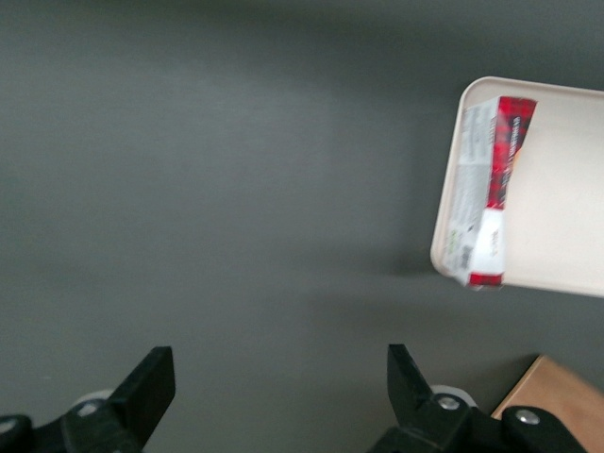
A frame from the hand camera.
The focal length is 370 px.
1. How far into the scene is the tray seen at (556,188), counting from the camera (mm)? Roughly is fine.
489
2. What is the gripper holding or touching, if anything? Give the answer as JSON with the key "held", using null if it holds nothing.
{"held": null}
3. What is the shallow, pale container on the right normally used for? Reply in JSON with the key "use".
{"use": "holding or carrying items"}
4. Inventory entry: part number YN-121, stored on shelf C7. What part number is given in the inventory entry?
The part number is YN-121.
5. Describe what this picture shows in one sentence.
A black two-fingered gripper is over a plain grey surface, with a red and white package lying in a pale tray at the right and part of a brown wooden-looking object at the lower right.
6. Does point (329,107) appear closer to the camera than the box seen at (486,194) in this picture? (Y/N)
N
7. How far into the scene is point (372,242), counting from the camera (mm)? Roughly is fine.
510
